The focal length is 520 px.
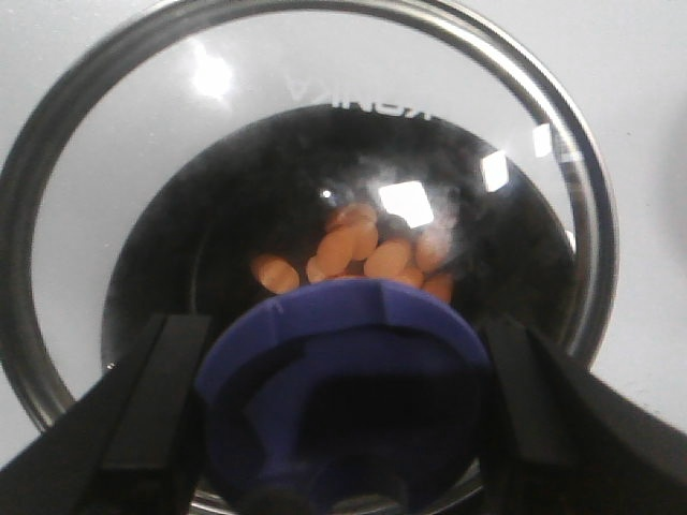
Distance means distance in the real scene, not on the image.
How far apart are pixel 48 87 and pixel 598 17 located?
0.911 ft

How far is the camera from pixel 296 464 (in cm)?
9.6

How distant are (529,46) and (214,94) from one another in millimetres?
162

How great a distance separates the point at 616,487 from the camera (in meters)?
0.071

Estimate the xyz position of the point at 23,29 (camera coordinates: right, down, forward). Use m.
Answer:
(-0.155, -0.099, 0.256)

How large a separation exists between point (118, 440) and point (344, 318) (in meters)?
0.038

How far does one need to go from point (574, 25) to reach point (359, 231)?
153 millimetres

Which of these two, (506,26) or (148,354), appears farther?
(506,26)

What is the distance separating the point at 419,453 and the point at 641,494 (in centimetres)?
4.0

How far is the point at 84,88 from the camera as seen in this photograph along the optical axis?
0.144 m

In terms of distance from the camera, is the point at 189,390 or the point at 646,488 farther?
the point at 189,390

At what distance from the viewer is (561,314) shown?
0.578 ft

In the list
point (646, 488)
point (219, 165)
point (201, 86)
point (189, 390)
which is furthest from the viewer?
point (201, 86)

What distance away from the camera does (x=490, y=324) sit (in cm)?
10.9

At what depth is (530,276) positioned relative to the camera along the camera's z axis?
237 millimetres

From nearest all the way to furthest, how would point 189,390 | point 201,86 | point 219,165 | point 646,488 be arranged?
point 646,488, point 189,390, point 219,165, point 201,86

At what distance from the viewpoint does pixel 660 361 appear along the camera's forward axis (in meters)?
0.291

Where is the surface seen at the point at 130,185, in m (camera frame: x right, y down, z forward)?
(-0.108, -0.025, 0.267)

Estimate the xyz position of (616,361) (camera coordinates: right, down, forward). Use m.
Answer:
(0.149, 0.070, 0.290)

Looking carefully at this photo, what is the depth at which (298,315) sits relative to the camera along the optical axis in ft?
0.289

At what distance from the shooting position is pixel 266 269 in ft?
0.860

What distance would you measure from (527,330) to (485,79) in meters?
0.190

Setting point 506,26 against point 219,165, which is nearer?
point 219,165
